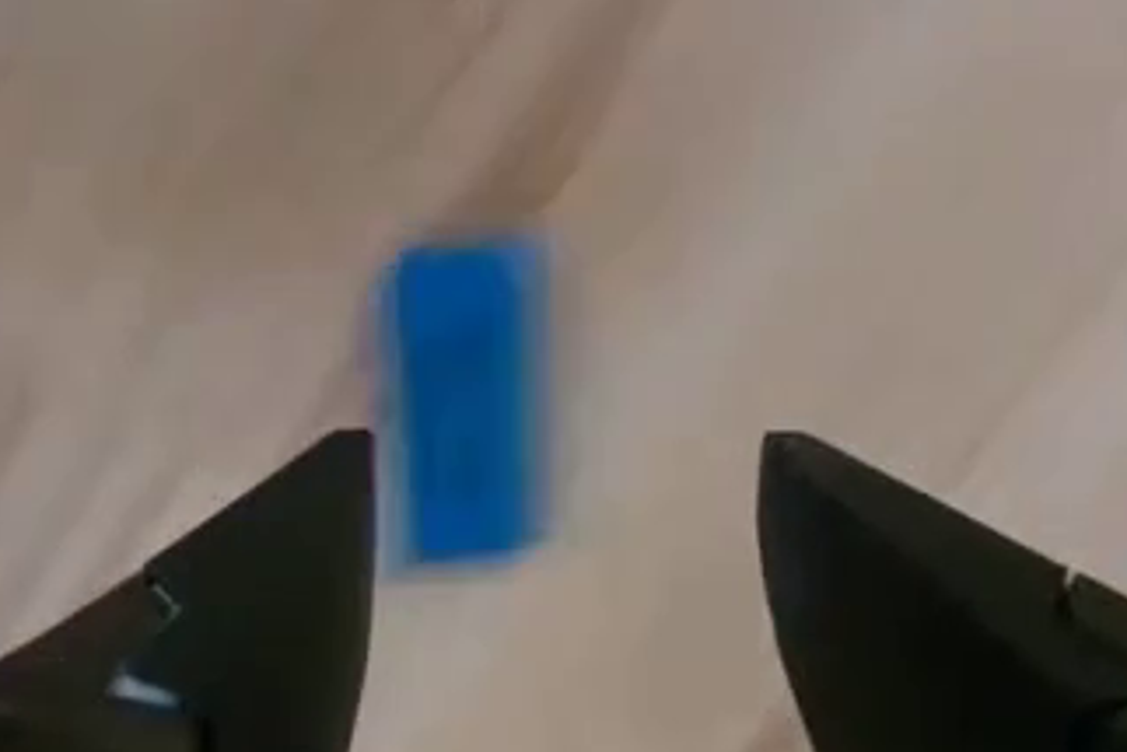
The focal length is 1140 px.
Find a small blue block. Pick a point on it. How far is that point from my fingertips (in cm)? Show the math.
Where the fingertips would meet: at (593, 492), depth: about 11.0 cm
Small blue block: at (470, 396), depth: about 16.2 cm
Ahead = object depth - fingertip depth = 16.2 - 11.0 = 5.2 cm
Right of the fingertips: about -1.3 cm
Down from the fingertips: about -0.4 cm
Total distance = sqrt(ahead^2 + right^2 + down^2) = sqrt(5.2^2 + (-1.3)^2 + (-0.4)^2) = 5.4 cm
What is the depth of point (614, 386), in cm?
16.5
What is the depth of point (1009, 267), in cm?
16.9
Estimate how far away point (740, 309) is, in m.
0.16
